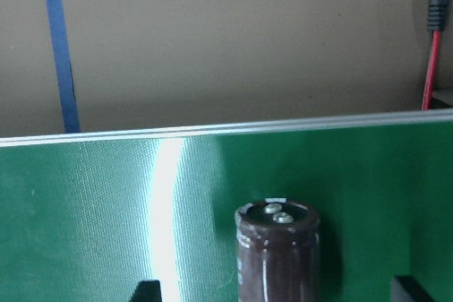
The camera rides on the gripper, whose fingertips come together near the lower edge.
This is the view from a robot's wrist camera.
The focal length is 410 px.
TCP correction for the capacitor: right 0.1 centimetres; up 0.9 centimetres
